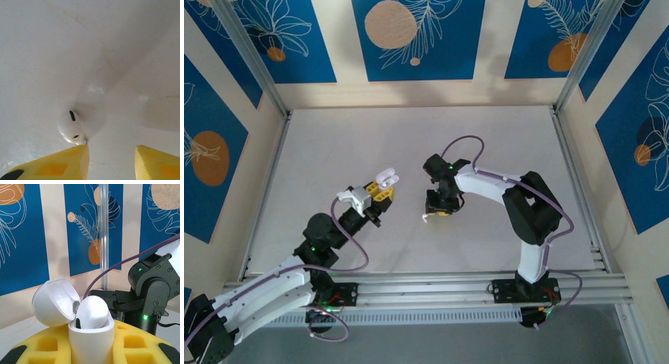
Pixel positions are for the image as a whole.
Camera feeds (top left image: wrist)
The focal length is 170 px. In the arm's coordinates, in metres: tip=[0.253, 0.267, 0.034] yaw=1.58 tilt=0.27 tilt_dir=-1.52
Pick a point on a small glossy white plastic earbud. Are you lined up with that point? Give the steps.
Small glossy white plastic earbud: pixel (77, 125)
Going straight down, the gripper lands at: (120, 130)
Gap right in the picture ≈ -0.032 m
Gap up in the picture ≈ -0.004 m
Picture right, in the arm's axes = (cos(yaw), sin(yaw)) = (cos(1.58), sin(1.58)) = (-0.009, 1.000)
Picture up, in the arm's axes = (-sin(yaw), cos(yaw)) = (-1.000, -0.009)
Move = gap right × picture right + gap up × picture up = -0.032 × (-0.009, 1.000) + (-0.004) × (-1.000, -0.009) = (0.004, -0.032) m
Target = tip + move = (0.253, 0.267) + (0.004, -0.032) = (0.257, 0.235) m
Length of the move = √(0.004² + (-0.032)²) = 0.032 m
Lined up (within 0.02 m)? 0.032 ≥ 0.02, so no
